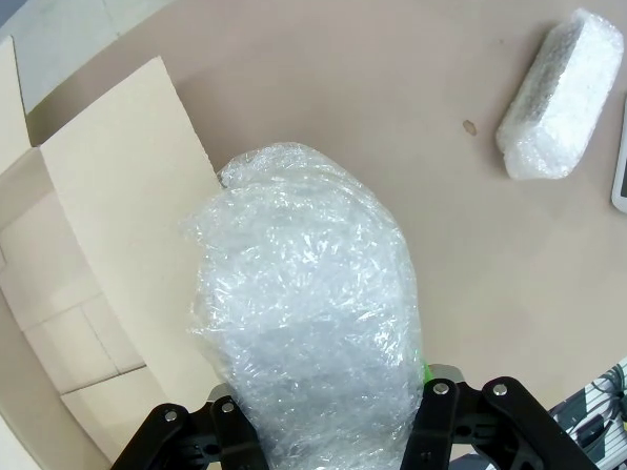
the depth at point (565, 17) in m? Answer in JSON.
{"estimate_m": 0.29}
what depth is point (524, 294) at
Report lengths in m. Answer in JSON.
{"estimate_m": 0.35}
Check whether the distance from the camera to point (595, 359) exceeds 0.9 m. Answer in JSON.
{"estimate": false}
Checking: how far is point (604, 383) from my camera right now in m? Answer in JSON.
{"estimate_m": 0.52}
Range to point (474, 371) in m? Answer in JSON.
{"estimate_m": 0.37}
